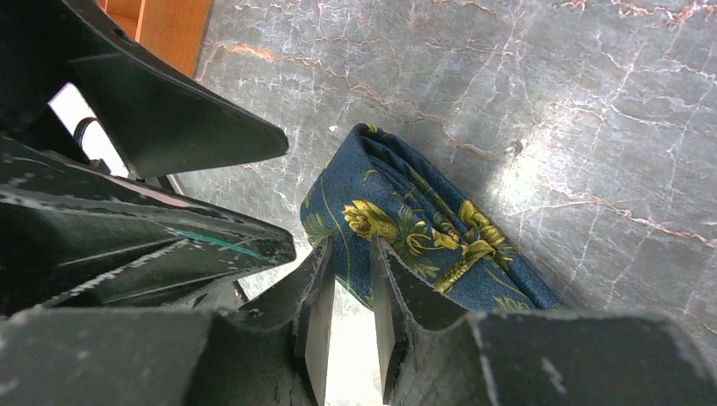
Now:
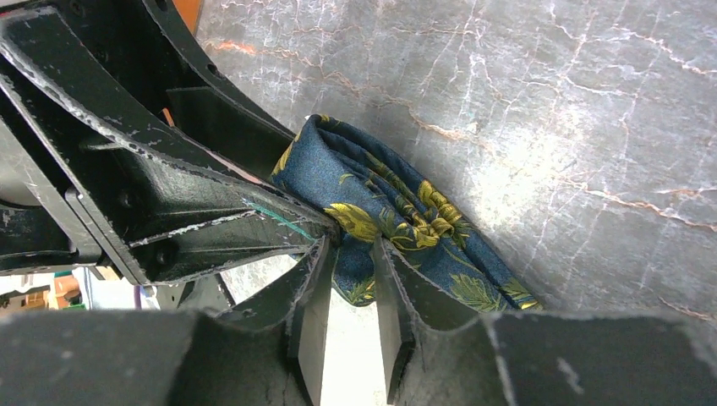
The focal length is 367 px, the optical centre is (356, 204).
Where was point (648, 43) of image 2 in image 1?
[700, 77]
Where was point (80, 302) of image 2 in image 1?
hidden
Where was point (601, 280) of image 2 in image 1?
[643, 304]
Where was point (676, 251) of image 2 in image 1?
out of view
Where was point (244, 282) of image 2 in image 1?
[263, 287]
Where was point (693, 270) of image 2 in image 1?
out of view
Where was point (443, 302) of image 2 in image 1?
on the gripper
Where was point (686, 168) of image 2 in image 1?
out of view
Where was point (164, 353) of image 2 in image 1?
on the gripper
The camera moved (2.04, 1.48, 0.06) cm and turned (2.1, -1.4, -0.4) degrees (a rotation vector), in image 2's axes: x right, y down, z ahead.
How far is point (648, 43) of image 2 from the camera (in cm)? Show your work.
In image 1: (700, 77)
Lens distortion: small
Corrected for the turn = (700, 77) rotated by (-2.1, 1.4, 0.4) degrees = (714, 92)
Shift in x = 714 - 648 = 66 px
Pixels from centre = 714 - 356 = 358 px
Depth = (focal length * move right - pixels from centre * move ahead) / shift = (367 * 2.04 - 358 * 0.06) / 66 = (748.68 - 21.48) / 66 = 727.2 / 66 = 11.0 cm
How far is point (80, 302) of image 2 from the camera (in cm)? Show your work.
In image 1: hidden, so can't triangulate
Depth by eye ≈ 62.9 cm
